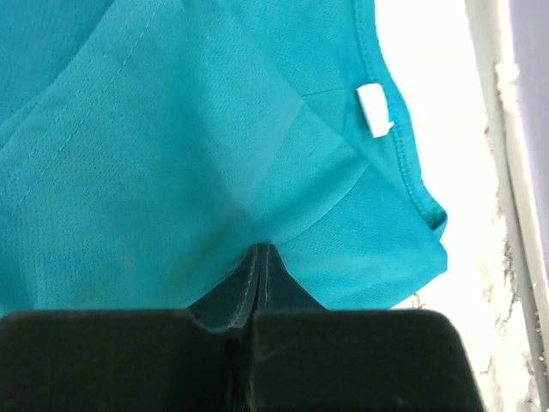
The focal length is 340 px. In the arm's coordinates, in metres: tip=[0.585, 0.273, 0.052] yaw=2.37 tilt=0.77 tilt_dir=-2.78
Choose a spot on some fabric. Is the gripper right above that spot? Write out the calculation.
Fabric: pixel (184, 135)
Where the gripper would land: (253, 244)
Gap right in the image ≈ -0.030 m
Gap up in the image ≈ 0.051 m
Image right, in the arm's axes = (cos(yaw), sin(yaw)) = (cos(2.37), sin(2.37)) = (-0.717, 0.697)
Image up, in the arm's axes = (-sin(yaw), cos(yaw)) = (-0.697, -0.717)
Move = gap right · image right + gap up · image up = -0.030 · (-0.717, 0.697) + 0.051 · (-0.697, -0.717) = (-0.014, -0.057) m
New position = tip + move = (0.585, 0.273) + (-0.014, -0.057) = (0.571, 0.216) m
Distance to move = √((-0.014)² + (-0.057)²) = 0.059 m
Lined up (within 0.02 m)? 0.059 ≥ 0.02, so no
